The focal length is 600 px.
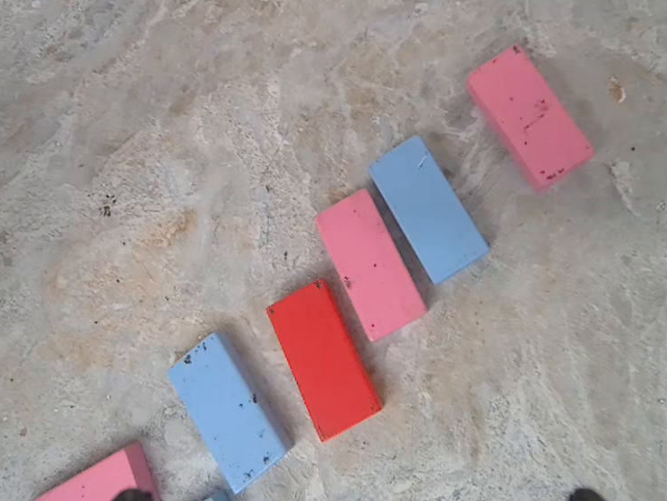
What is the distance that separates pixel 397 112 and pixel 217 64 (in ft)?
0.33

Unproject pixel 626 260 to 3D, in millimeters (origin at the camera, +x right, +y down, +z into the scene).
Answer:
(131, 4, 268)

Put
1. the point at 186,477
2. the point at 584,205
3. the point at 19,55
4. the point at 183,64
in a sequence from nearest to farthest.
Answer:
the point at 584,205 → the point at 186,477 → the point at 183,64 → the point at 19,55

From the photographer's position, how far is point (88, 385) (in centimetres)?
31.4

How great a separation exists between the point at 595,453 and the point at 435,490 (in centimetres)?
7.0

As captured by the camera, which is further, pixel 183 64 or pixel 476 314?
pixel 183 64

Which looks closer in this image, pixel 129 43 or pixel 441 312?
pixel 441 312

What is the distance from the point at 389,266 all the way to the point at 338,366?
0.154 ft

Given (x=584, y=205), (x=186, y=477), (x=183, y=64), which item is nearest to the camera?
(x=584, y=205)

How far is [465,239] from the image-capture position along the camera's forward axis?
26.8 cm

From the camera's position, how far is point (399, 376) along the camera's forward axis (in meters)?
0.28

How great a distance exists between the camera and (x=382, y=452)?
282mm

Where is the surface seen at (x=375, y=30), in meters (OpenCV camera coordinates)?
(0.022, -0.107, 0.303)

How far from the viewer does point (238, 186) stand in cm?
30.9

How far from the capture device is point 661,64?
27.2cm

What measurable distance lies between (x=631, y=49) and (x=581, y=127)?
0.04 m

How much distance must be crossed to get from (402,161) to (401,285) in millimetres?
53

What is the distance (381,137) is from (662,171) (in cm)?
13.0

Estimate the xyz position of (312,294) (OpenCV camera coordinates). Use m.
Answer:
(-0.009, 0.018, 0.282)

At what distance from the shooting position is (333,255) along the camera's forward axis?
0.925 feet

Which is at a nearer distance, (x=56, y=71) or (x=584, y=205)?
(x=584, y=205)

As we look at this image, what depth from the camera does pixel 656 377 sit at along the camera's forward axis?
0.859ft

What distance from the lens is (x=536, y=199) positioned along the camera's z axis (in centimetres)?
27.8
